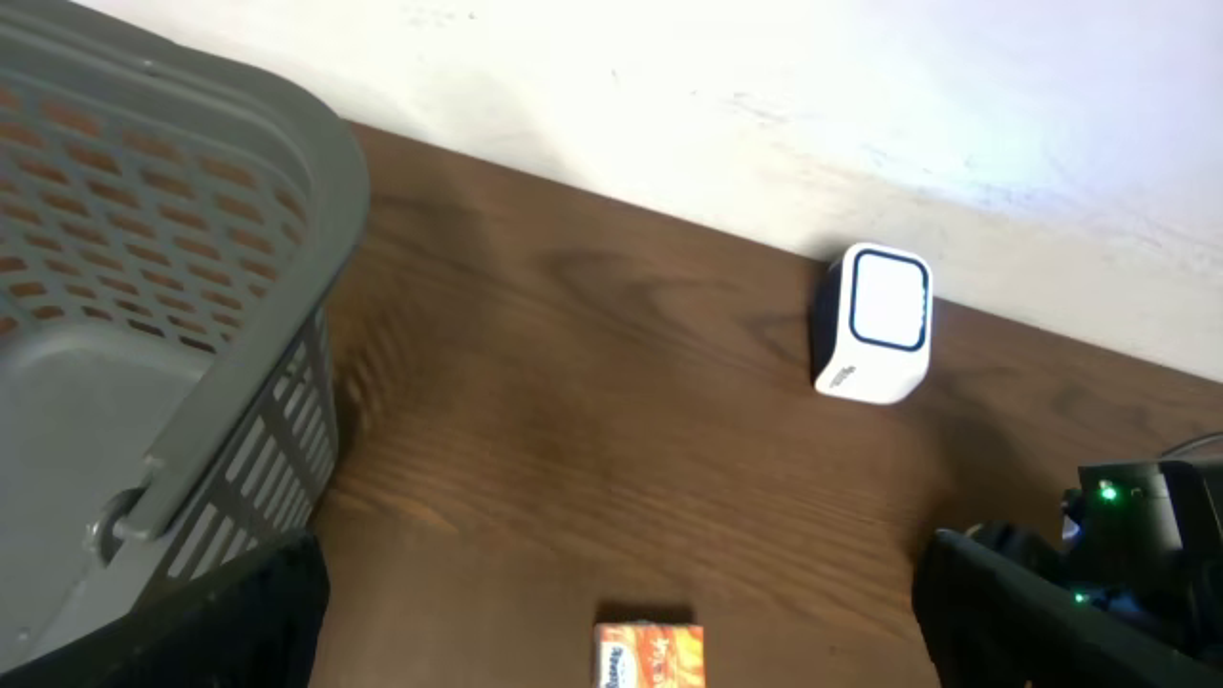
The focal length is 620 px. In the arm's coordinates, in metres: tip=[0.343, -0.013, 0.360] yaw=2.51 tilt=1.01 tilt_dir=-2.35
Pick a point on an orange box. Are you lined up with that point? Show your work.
Orange box: pixel (652, 656)
Spot straight below the gripper: (482, 676)
Offset right in the picture ~ 0.106 m
Offset up in the picture ~ 0.012 m
Picture right, in the arm's axes = (cos(yaw), sin(yaw)) = (cos(2.51), sin(2.51)) = (-0.807, 0.590)
Picture up, in the arm's axes = (-sin(yaw), cos(yaw)) = (-0.590, -0.807)
Move = offset right * picture right + offset up * picture up = 0.106 * (-0.807, 0.590) + 0.012 * (-0.590, -0.807) = (-0.093, 0.053) m
New position = tip + move = (0.343, -0.013) + (-0.093, 0.053) = (0.250, 0.040) m
Distance to move = sqrt((-0.093)**2 + 0.053**2) = 0.107 m
Lined up (within 0.02 m)? 0.107 >= 0.02, so no
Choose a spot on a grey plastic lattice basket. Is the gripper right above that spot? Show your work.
Grey plastic lattice basket: pixel (184, 182)
Spot straight below the gripper: (482, 676)
Offset right in the picture ~ -0.173 m
Offset up in the picture ~ 0.194 m
Picture right, in the arm's axes = (cos(yaw), sin(yaw)) = (cos(2.51), sin(2.51)) = (-0.807, 0.590)
Picture up, in the arm's axes = (-sin(yaw), cos(yaw)) = (-0.590, -0.807)
Move = offset right * picture right + offset up * picture up = -0.173 * (-0.807, 0.590) + 0.194 * (-0.590, -0.807) = (0.025, -0.259) m
New position = tip + move = (0.343, -0.013) + (0.025, -0.259) = (0.368, -0.272) m
Distance to move = sqrt(0.025**2 + (-0.259)**2) = 0.260 m
Lined up (within 0.02 m)? 0.260 >= 0.02, so no
